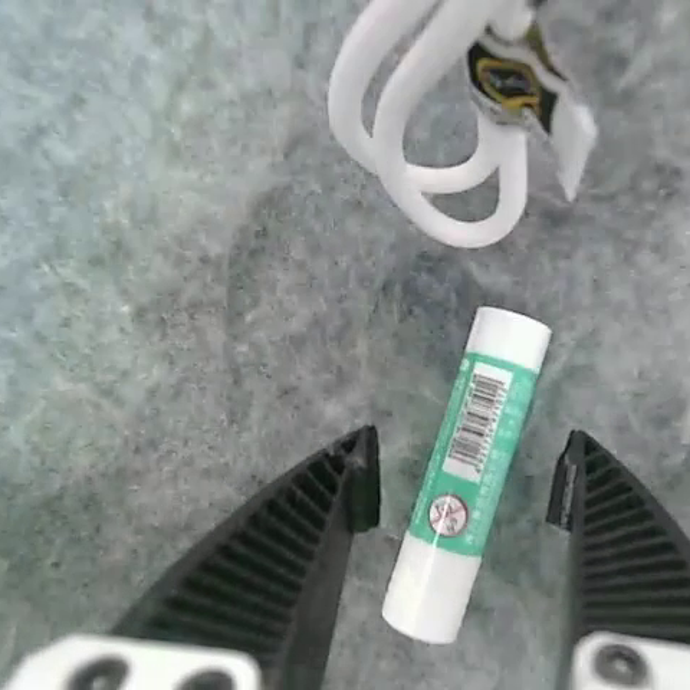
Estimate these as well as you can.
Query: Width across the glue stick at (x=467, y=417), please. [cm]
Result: 1.9 cm
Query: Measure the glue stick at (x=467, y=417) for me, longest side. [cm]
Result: 8.0 cm
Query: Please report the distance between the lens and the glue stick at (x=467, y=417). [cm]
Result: 15.5 cm
